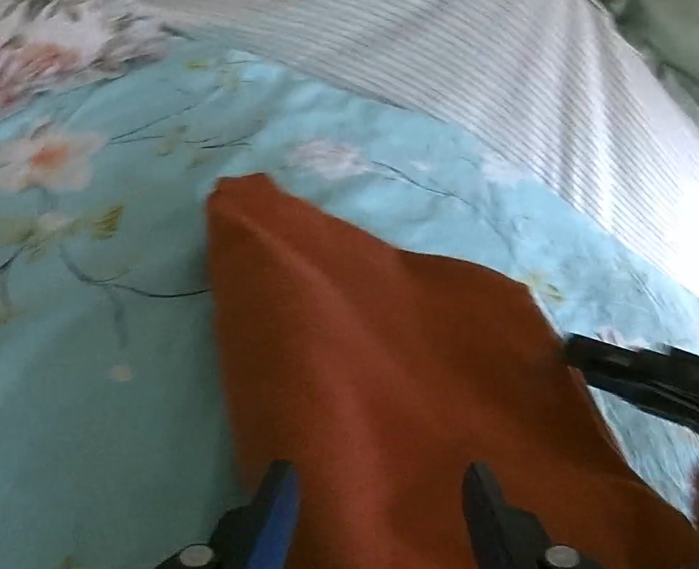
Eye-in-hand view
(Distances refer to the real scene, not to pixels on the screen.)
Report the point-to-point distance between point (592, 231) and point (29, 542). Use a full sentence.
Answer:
The direct distance between point (592, 231) and point (29, 542) works out to 64.6 centimeters.
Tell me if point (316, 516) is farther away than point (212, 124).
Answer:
no
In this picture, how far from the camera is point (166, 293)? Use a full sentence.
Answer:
Point (166, 293) appears at a camera distance of 22.0 centimeters.
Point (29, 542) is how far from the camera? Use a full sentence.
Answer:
From where the picture was taken, point (29, 542) is about 10.7 centimeters away.
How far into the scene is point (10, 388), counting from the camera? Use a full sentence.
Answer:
The distance from the camera to point (10, 388) comes out to 14.5 centimeters.
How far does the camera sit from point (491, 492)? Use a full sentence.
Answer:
Looking through the camera, point (491, 492) is about 8.8 centimeters away.
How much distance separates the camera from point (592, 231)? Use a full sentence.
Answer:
From where the picture was taken, point (592, 231) is about 54.4 centimeters away.
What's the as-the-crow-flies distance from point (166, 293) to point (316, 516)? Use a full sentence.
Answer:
The vector from point (166, 293) to point (316, 516) has a length of 14.2 centimeters.
